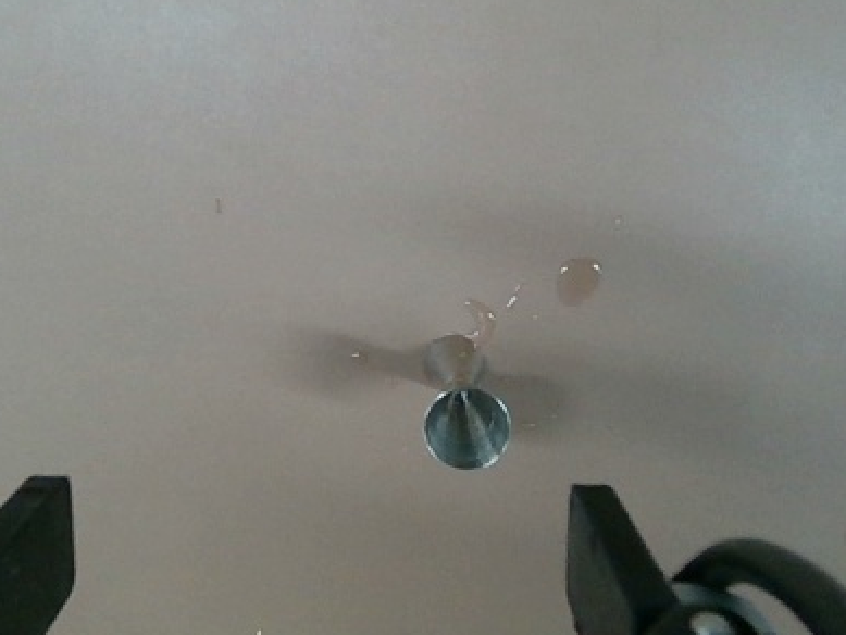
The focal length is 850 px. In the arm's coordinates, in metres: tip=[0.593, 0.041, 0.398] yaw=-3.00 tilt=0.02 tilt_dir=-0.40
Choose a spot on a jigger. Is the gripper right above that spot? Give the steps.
Jigger: pixel (466, 418)
Going straight down, the gripper lands at: (372, 253)
Error right in the picture ≈ 0.055 m
Error up in the picture ≈ -0.084 m
Picture right, in the arm's axes = (cos(yaw), sin(yaw)) = (cos(-3.00), sin(-3.00)) = (-0.990, -0.141)
Picture up, in the arm's axes = (-sin(yaw), cos(yaw)) = (0.141, -0.990)
Move = error right × picture right + error up × picture up = 0.055 × (-0.990, -0.141) + (-0.084) × (0.141, -0.990) = (-0.066, 0.075) m
New position = tip + move = (0.593, 0.041) + (-0.066, 0.075) = (0.527, 0.116) m
Length of the move = √((-0.066)² + 0.075²) = 0.100 m
Lined up (within 0.02 m)? 0.100 ≥ 0.02, so no
